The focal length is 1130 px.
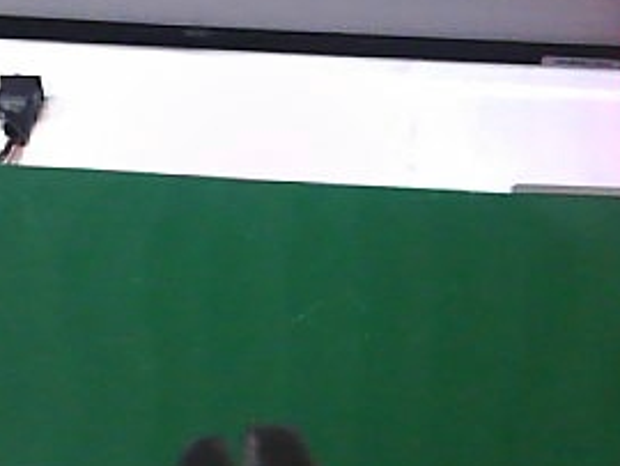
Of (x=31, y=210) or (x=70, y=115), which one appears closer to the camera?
(x=31, y=210)

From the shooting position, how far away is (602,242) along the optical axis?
39.2cm

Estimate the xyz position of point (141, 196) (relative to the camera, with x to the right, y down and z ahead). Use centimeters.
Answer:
(-6.1, -1.3, 40.6)

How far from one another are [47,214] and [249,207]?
73 mm

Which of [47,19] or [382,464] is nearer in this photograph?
[382,464]

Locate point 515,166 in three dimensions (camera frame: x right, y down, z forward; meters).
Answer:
(0.093, -0.031, 0.524)

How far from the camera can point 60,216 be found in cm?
40.0

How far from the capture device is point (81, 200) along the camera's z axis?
40.5 centimetres

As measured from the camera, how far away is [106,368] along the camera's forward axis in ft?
1.157

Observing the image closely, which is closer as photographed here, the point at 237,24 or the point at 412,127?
the point at 412,127

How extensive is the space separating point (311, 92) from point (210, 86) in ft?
0.168

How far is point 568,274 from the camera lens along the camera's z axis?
0.382 meters

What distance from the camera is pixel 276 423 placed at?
33.9cm

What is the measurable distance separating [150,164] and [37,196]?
0.404 ft

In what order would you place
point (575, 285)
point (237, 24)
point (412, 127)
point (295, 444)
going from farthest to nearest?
point (237, 24) → point (412, 127) → point (575, 285) → point (295, 444)

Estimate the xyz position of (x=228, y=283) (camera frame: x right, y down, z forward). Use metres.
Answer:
(-0.027, 0.017, 0.378)

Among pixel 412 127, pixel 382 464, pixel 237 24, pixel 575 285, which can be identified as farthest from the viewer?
pixel 237 24

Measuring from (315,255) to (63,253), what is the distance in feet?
0.287

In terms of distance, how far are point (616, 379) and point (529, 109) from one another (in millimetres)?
228

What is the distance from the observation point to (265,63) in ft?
1.904

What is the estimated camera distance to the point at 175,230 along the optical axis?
1.294 feet

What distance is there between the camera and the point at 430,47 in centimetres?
58.8

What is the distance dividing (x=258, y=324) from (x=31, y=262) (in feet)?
0.274
